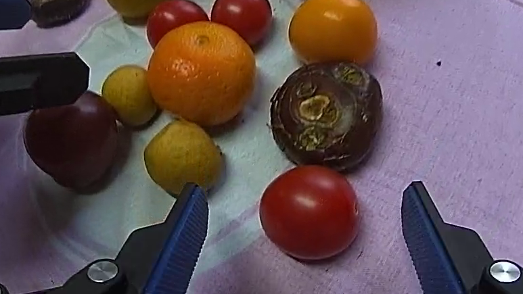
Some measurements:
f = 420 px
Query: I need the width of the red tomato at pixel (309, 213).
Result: 3.1 cm
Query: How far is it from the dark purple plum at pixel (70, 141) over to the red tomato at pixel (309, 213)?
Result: 8.8 cm
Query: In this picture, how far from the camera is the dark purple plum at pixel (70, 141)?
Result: 13.2 cm
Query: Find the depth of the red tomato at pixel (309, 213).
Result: 11.7 cm
